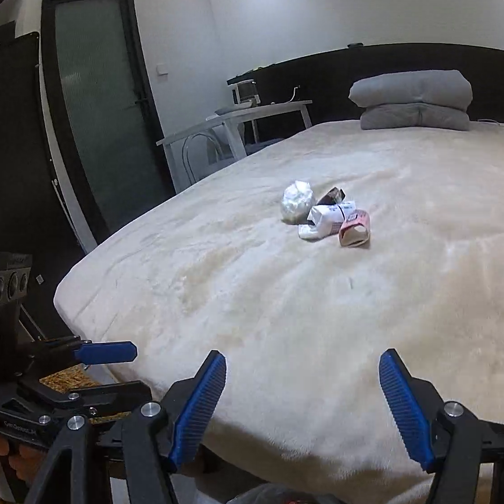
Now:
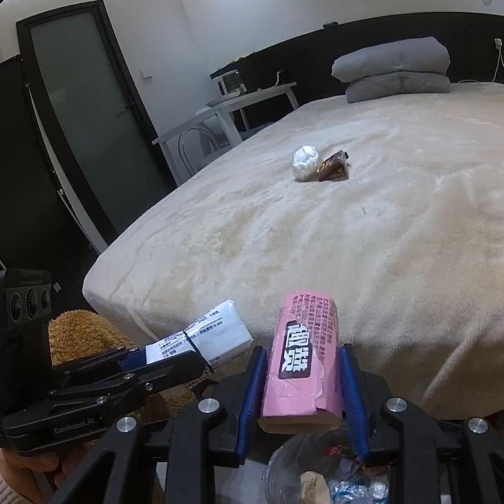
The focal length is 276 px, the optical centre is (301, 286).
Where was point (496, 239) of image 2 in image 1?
out of view
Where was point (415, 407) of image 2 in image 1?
on the gripper
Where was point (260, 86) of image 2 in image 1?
[274, 100]
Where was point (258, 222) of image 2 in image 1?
[229, 271]
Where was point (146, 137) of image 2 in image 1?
[151, 136]
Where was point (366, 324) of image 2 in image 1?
[325, 440]
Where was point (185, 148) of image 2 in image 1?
[189, 154]
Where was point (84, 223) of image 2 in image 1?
[75, 217]
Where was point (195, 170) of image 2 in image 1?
[195, 179]
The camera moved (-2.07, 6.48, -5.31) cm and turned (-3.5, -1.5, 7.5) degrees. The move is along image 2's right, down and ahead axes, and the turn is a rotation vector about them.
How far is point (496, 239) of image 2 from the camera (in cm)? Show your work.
Match in image 1: out of view, so can't triangulate
Depth by eye ≈ 22.3 cm
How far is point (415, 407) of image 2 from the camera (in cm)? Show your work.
Match in image 1: it moves with the camera, so can't triangulate
Depth by eye ≈ 7.1 cm
